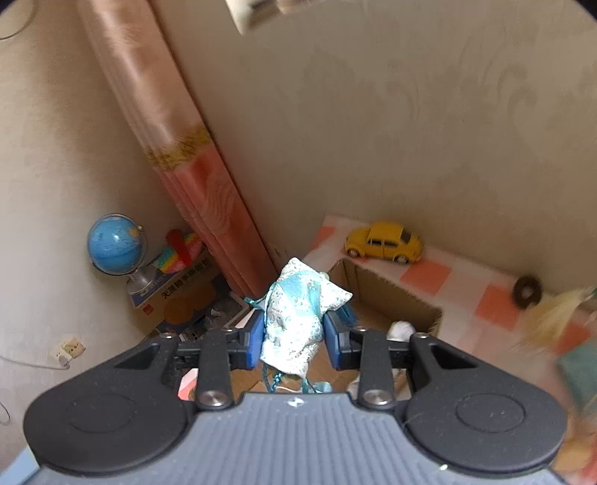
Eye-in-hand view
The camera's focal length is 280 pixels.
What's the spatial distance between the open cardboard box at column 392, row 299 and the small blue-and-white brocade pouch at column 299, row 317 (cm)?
The distance is about 16.6 centimetres.
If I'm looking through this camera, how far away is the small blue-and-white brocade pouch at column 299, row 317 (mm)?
The depth is 135 millimetres.
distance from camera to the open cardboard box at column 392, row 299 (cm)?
It's 26.9 centimetres away.
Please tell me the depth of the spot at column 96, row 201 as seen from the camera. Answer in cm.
81.6 centimetres.
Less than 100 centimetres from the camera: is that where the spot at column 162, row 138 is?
yes
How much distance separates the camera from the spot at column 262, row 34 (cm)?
Around 32.4 centimetres.
